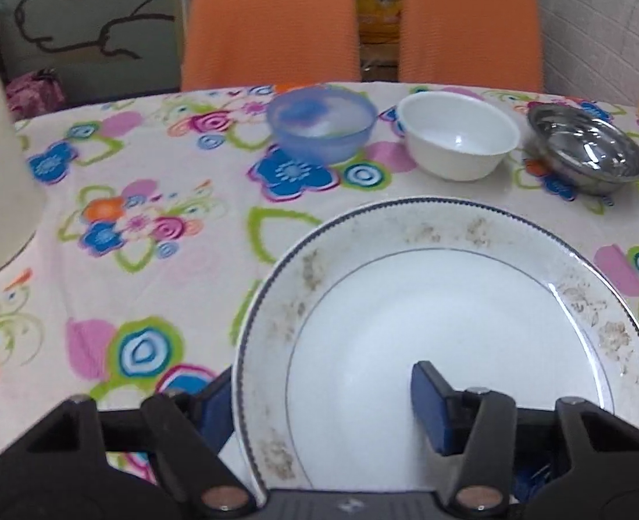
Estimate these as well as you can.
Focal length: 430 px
Measured from the camera, the surface at (354,470) is 14cm away.
The real-world distance between the surface at (354,470) and the surface at (327,207) is approximately 24cm.
The estimated depth of the surface at (413,213) from the camera is 18cm.
The nearer to the camera, of the surface at (360,345) and the surface at (327,207), is the surface at (360,345).
In this image, the depth of the surface at (499,328) is roughly 17cm.
Measured from the camera, the surface at (562,481) is 6cm away.
The z-distance from the camera to the surface at (13,324) is 26cm.
